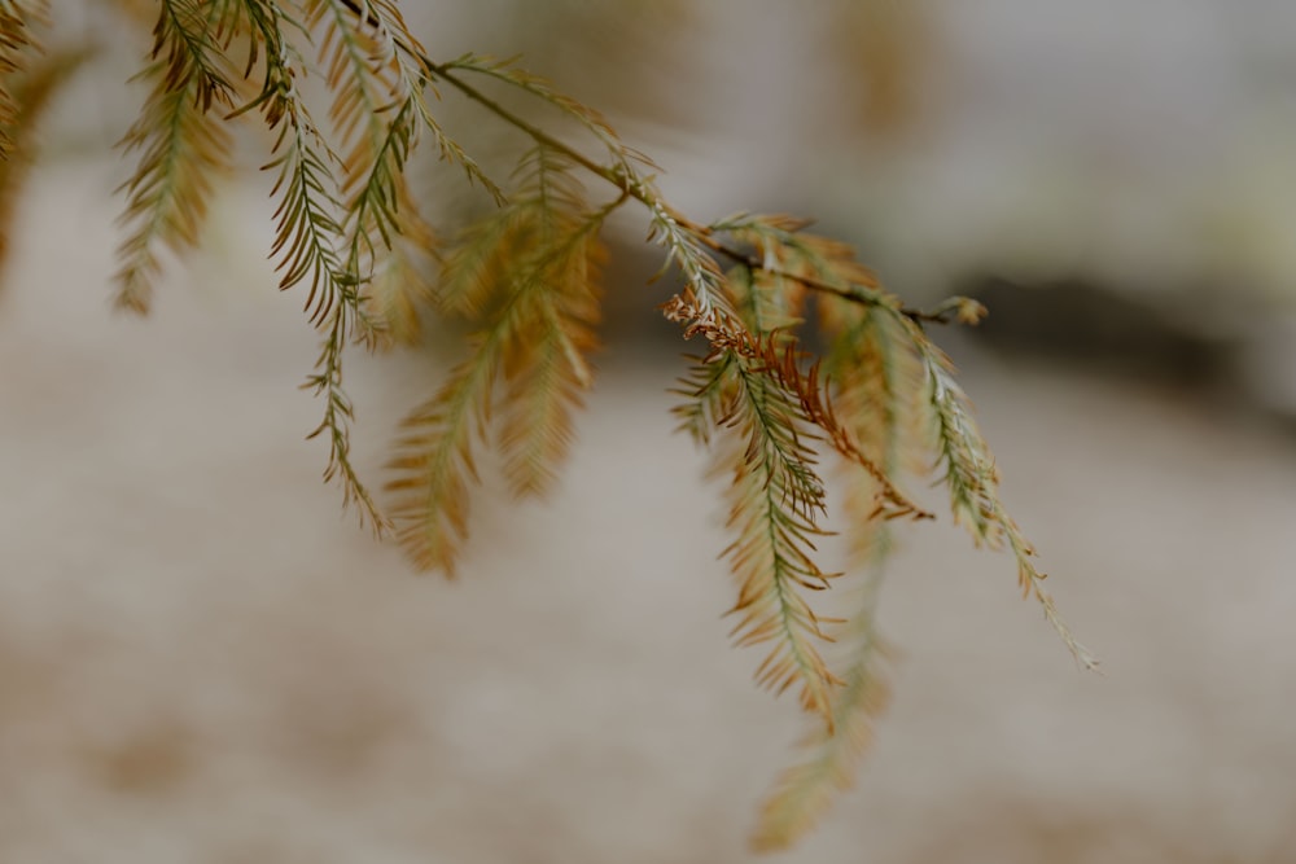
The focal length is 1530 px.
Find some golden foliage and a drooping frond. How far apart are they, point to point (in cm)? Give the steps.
Golden foliage: pixel (513, 351), depth ≈ 29.9 cm
Drooping frond: pixel (871, 542), depth ≈ 30.6 cm
Difference across the image ≈ 8.0 cm
Depth difference = 30.6 − 29.9 = 0.7 cm
Total distance = √(difference across the image² + depth difference²) = √(8.0² + 0.7²) = 8.0 cm
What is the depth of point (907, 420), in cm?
28.5
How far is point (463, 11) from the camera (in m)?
0.457
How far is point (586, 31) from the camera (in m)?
0.428
